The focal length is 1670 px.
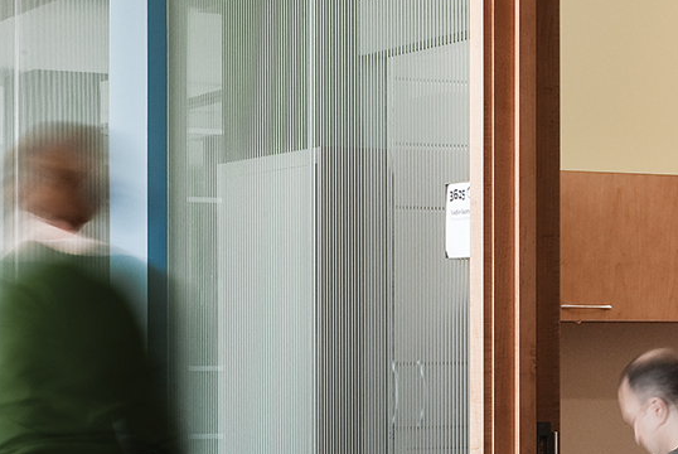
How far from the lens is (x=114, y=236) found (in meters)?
5.13

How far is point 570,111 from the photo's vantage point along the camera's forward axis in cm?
584

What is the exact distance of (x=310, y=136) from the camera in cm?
413

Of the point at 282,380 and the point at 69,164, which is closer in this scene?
the point at 69,164

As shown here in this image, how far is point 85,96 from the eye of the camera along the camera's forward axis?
5515mm

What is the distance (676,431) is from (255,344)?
3.63 ft

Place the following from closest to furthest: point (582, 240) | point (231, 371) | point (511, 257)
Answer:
point (511, 257)
point (231, 371)
point (582, 240)

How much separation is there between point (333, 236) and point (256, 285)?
0.42 m

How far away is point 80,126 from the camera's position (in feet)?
17.9

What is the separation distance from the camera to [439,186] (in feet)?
12.0

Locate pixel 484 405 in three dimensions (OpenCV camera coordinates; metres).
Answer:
(0.28, 0.35, 3.27)

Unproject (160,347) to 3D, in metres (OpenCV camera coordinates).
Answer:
(-0.52, 0.35, 4.90)

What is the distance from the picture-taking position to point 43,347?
126 inches

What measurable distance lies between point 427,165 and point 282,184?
0.66 metres

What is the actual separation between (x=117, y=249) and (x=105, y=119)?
1.52ft

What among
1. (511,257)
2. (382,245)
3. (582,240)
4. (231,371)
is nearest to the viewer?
(511,257)

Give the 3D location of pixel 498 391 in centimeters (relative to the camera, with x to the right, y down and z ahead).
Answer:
(31, 32, 326)

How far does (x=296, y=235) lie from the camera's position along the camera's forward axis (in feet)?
13.7

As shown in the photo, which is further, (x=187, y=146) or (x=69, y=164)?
(x=187, y=146)

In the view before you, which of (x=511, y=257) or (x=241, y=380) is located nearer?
(x=511, y=257)

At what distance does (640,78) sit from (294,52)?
83.4 inches

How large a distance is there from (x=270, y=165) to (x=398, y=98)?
64cm

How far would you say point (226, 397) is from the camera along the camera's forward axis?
15.1 feet
